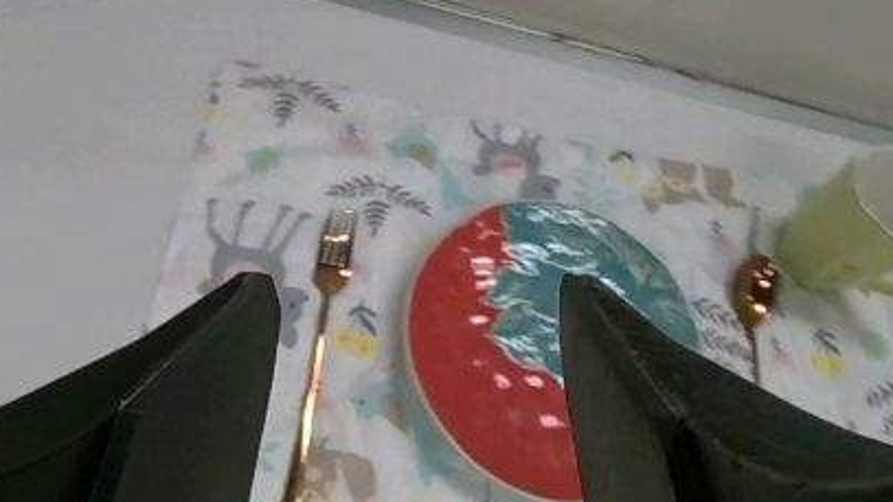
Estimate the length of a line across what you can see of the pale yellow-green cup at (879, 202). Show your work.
Actual span ≈ 10.5 cm
Opposite edges: (867, 288), (887, 147)
Span in the image = √((887 - 867)² + (288 - 147)²) = 142 px
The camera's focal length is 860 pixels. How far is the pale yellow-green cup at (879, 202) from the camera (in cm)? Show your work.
Depth = focal length × actual span / span in the image = 860 × 10.5 / 142 = 63.6 cm
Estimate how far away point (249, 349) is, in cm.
13.0
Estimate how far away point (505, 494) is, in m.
0.542
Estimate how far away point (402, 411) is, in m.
0.552
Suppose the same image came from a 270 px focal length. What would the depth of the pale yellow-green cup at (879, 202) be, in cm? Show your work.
Depth = focal length × actual span / span in the image = 270 × 10.5 / 142 = 20.0 cm
